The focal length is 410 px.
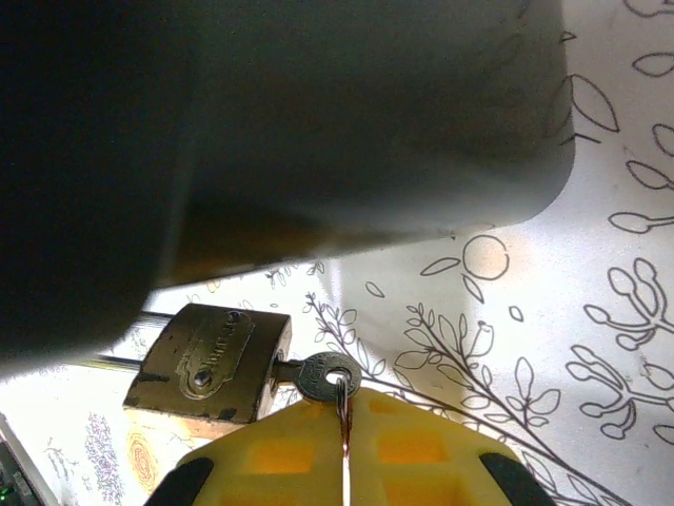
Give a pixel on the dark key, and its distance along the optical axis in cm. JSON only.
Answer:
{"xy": [321, 375], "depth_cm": 8.6}

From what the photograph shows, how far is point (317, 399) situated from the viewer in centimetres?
8.2

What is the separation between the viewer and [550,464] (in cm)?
7.5

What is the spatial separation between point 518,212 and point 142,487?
0.225 meters

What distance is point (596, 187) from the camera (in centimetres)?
6.6

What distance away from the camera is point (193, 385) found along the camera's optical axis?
7.9 centimetres

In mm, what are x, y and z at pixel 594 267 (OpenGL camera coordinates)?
(42, -2, -67)

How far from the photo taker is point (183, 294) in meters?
0.155

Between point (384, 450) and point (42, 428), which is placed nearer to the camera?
point (384, 450)

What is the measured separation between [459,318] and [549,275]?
0.064 feet

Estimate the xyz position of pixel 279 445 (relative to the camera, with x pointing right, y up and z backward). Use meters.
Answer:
(-0.010, -0.033, -0.070)

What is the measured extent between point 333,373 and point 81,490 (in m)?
0.290

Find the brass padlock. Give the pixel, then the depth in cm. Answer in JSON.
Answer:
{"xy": [210, 366], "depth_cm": 8.2}

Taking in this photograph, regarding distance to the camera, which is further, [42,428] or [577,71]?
[42,428]

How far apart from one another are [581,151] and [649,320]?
0.029 metres

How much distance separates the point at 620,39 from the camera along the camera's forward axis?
0.202ft

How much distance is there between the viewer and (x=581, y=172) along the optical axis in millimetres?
67

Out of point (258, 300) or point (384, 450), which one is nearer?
point (384, 450)

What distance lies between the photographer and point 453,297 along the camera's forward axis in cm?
8.4
